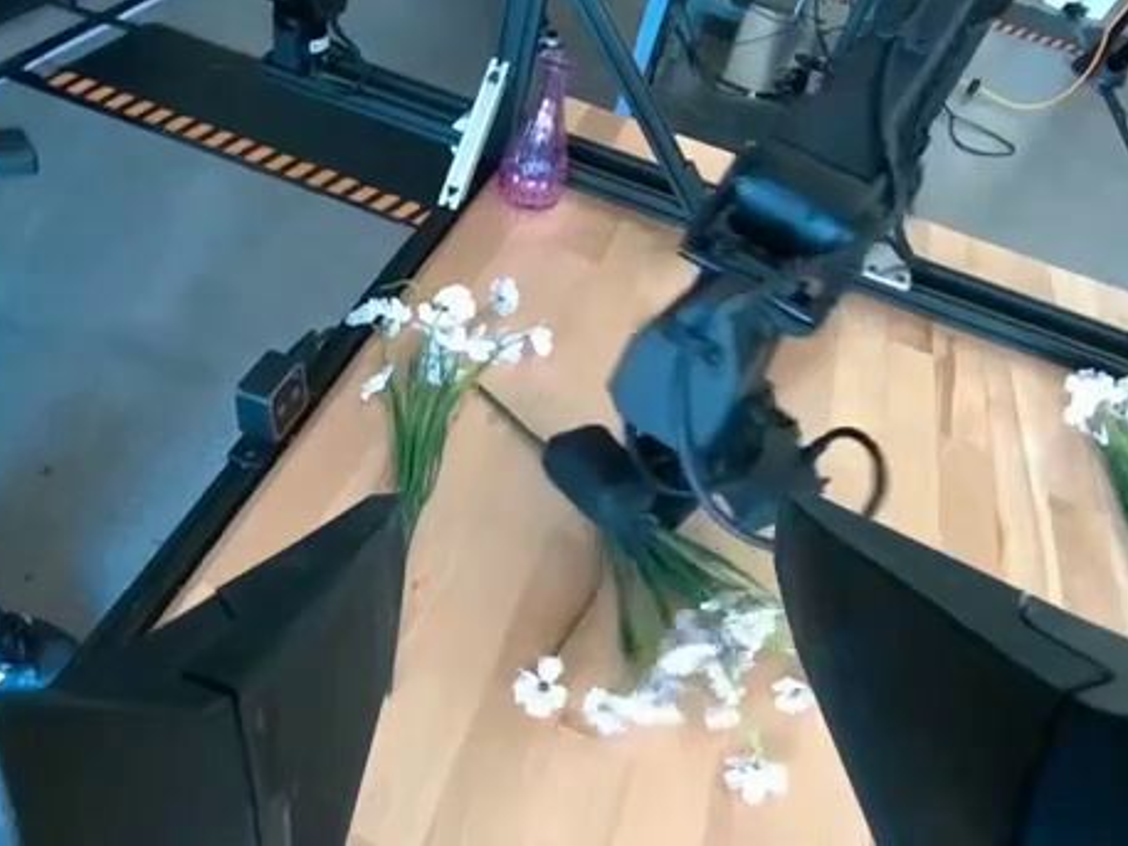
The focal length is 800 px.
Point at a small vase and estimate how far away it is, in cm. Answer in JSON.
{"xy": [531, 178], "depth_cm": 80.2}
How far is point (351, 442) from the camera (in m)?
0.582
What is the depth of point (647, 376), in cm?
38.4
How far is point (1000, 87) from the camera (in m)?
3.669
